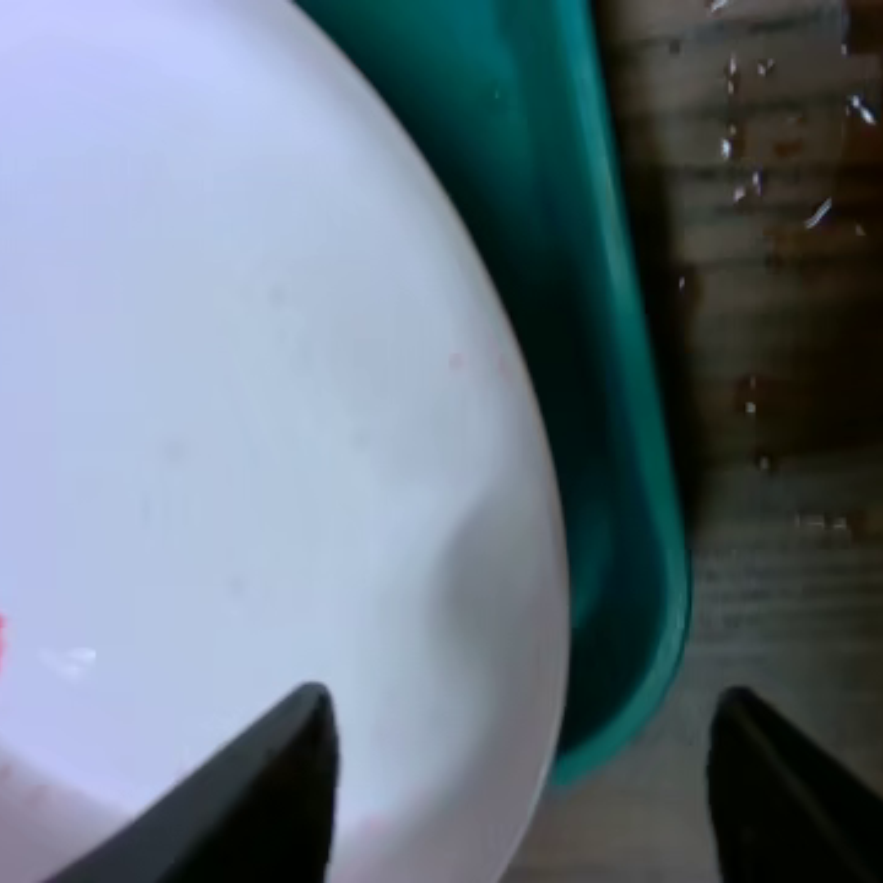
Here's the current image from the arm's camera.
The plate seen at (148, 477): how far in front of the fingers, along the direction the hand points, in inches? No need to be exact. 2 in.
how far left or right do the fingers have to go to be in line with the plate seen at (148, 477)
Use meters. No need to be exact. 0.07 m to the left.
